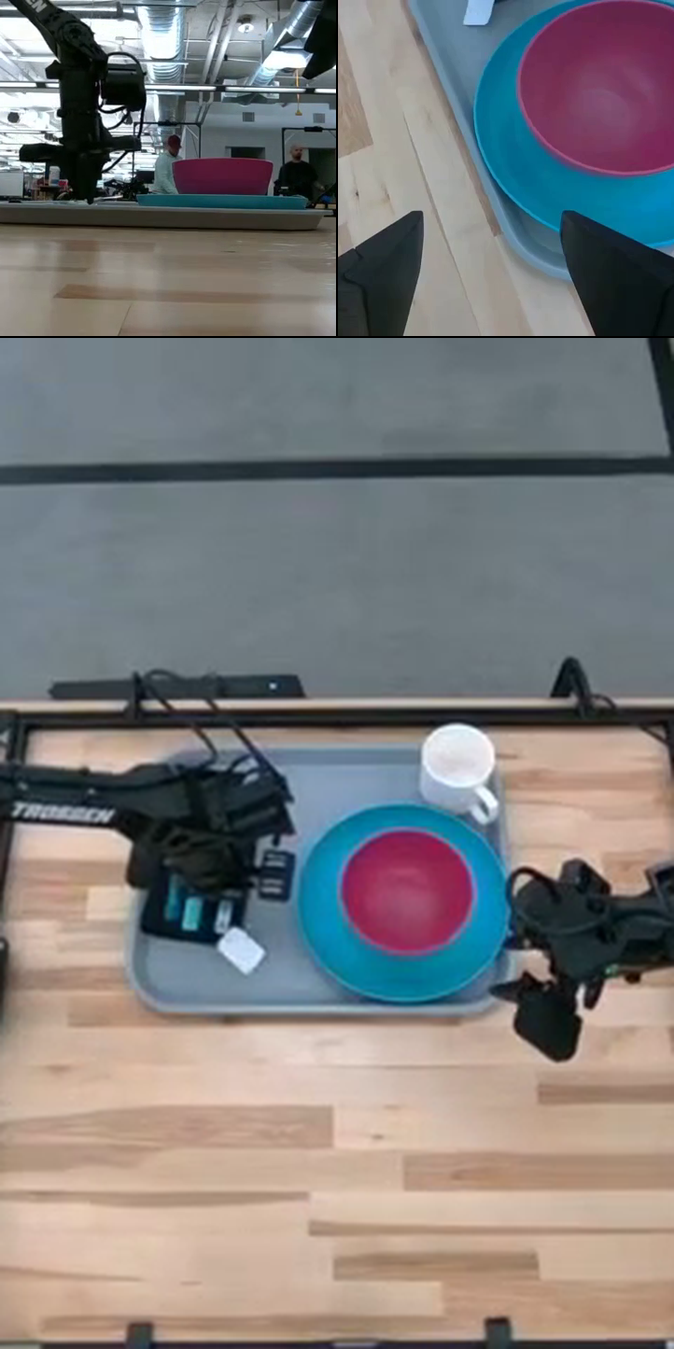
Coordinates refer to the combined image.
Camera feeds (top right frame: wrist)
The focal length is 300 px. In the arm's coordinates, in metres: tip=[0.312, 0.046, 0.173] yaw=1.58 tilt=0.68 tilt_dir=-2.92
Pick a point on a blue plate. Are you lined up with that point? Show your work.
Blue plate: pixel (611, 200)
Spot straight below the gripper: (510, 250)
Error right in the image ≈ 0.094 m
Error up in the image ≈ 0.043 m
Image right, in the arm's axes = (cos(yaw), sin(yaw)) = (cos(1.58), sin(1.58)) = (-0.009, 1.000)
Image up, in the arm's axes = (-sin(yaw), cos(yaw)) = (-1.000, -0.009)
Move = error right * image right + error up * image up = 0.094 * (-0.009, 1.000) + 0.043 * (-1.000, -0.009) = (-0.044, 0.094) m
Target = tip + move = (0.312, 0.046) + (-0.044, 0.094) = (0.268, 0.140) m
Distance to move = sqrt((-0.044)^2 + 0.094^2) = 0.104 m
Lined up (within 0.02 m)? 0.104 >= 0.02, so no
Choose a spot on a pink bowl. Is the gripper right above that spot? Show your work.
Pink bowl: pixel (625, 85)
Spot straight below the gripper: (510, 250)
Error right in the image ≈ 0.116 m
Error up in the image ≈ 0.149 m
Image right, in the arm's axes = (cos(yaw), sin(yaw)) = (cos(1.58), sin(1.58)) = (-0.009, 1.000)
Image up, in the arm's axes = (-sin(yaw), cos(yaw)) = (-1.000, -0.009)
Move = error right * image right + error up * image up = 0.116 * (-0.009, 1.000) + 0.149 * (-1.000, -0.009) = (-0.150, 0.115) m
Target = tip + move = (0.312, 0.046) + (-0.150, 0.115) = (0.162, 0.161) m
Distance to move = sqrt((-0.150)^2 + 0.115^2) = 0.189 m
Lined up (within 0.02 m)? 0.189 >= 0.02, so no
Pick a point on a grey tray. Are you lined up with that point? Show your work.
Grey tray: pixel (462, 112)
Spot straight below the gripper: (510, 250)
Error right in the image ≈ -0.042 m
Error up in the image ≈ 0.136 m
Image right, in the arm's axes = (cos(yaw), sin(yaw)) = (cos(1.58), sin(1.58)) = (-0.009, 1.000)
Image up, in the arm's axes = (-sin(yaw), cos(yaw)) = (-1.000, -0.009)
Move = error right * image right + error up * image up = -0.042 * (-0.009, 1.000) + 0.136 * (-1.000, -0.009) = (-0.136, -0.043) m
Target = tip + move = (0.312, 0.046) + (-0.136, -0.043) = (0.176, 0.003) m
Distance to move = sqrt((-0.136)^2 + (-0.043)^2) = 0.143 m
Lined up (within 0.02 m)? 0.143 >= 0.02, so no
